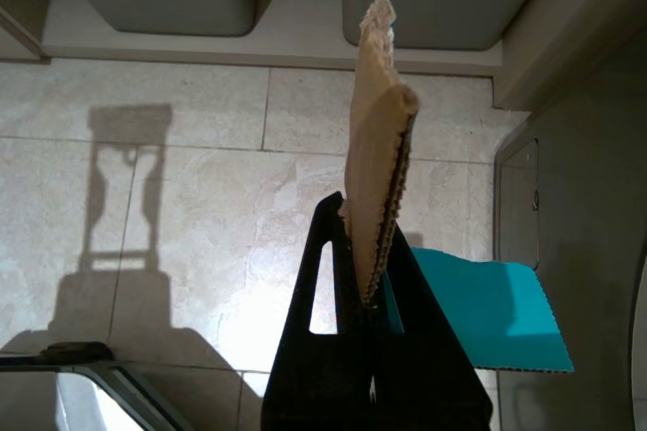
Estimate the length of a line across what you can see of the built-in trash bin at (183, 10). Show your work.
Actual span: about 22.8 cm
Endpoints: (96, 10), (255, 10)
Apparent span = 255 - 96 = 159 px
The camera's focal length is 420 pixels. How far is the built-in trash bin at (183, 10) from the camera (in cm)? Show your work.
Distance from the camera = focal length * actual span / apparent span = 420 * 22.8 / 159 = 60.2 cm
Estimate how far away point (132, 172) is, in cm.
65.2
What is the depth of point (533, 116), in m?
0.542
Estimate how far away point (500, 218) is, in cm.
59.4
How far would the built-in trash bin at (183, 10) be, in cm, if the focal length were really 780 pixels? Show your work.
Distance from the camera = focal length * actual span / apparent span = 780 * 22.8 / 159 = 111.8 cm
